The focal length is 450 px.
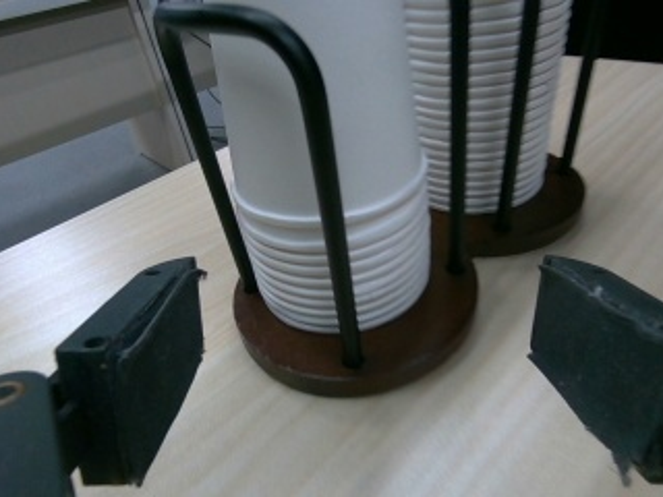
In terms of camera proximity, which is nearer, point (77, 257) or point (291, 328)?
point (291, 328)

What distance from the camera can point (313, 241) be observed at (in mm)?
149

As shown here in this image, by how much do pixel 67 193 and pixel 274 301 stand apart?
5.912 ft

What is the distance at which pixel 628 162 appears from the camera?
0.877 ft

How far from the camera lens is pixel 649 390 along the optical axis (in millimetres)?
66

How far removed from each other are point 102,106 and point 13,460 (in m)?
1.447

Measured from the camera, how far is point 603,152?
280 mm

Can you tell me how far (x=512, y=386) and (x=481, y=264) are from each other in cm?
6.8

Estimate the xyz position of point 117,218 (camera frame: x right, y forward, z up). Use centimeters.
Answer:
(-14.2, 29.6, 2.0)

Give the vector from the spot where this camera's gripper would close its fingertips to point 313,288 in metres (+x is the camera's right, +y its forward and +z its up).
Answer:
(-0.016, 0.047, -0.007)

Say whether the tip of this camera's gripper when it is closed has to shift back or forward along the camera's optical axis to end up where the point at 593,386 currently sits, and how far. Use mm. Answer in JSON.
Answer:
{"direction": "back", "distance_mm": 36}

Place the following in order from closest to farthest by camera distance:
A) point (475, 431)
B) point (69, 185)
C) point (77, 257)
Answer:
1. point (475, 431)
2. point (77, 257)
3. point (69, 185)

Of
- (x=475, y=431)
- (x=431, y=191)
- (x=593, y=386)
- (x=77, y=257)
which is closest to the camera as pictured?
(x=593, y=386)

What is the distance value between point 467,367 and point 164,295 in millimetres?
124

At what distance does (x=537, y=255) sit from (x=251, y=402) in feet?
0.478

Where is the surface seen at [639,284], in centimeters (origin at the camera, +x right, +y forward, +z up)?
(13.1, 19.0, -1.5)

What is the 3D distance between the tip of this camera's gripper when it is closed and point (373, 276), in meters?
0.045

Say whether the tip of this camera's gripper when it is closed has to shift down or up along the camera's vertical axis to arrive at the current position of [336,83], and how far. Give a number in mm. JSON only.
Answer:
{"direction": "up", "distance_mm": 53}

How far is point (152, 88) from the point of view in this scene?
135.6cm

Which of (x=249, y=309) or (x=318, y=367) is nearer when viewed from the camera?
(x=318, y=367)

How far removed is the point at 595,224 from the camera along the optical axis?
225 mm

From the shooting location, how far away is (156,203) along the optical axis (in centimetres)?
30.5

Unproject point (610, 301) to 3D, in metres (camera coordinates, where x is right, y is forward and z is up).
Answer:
(0.047, 0.075, -0.009)

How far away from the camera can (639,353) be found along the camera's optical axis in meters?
0.068

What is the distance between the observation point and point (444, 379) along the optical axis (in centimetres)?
16.6

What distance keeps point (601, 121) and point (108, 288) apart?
0.335 metres

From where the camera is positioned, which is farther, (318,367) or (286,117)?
(318,367)
